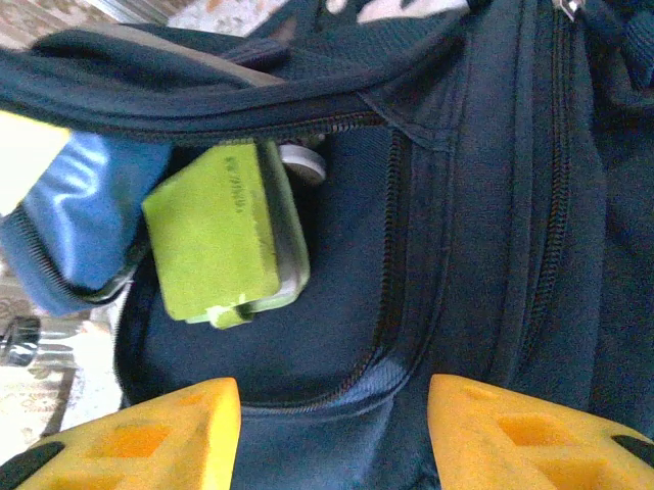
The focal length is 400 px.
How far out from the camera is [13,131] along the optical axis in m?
0.132

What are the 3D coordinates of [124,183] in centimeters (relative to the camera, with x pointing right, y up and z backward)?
(-9.5, 2.8, -18.2)

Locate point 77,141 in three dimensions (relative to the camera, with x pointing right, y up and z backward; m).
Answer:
(-0.098, 0.040, -0.154)

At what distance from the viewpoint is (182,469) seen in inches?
2.37

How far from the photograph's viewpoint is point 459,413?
0.074 m

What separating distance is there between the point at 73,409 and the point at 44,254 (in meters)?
0.530

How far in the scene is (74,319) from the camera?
0.547 m

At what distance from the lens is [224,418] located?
0.081m

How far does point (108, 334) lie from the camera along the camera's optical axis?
0.548m

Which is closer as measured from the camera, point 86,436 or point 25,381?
point 86,436

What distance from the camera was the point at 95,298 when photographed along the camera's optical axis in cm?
20.0

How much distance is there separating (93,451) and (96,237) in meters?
0.144

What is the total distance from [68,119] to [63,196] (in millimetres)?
65

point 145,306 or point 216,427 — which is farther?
point 145,306

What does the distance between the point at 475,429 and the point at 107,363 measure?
586mm

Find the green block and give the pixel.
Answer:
(220, 239)

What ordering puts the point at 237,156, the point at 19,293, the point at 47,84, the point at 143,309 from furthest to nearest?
the point at 19,293
the point at 143,309
the point at 237,156
the point at 47,84

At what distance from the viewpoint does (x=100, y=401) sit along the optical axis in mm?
524
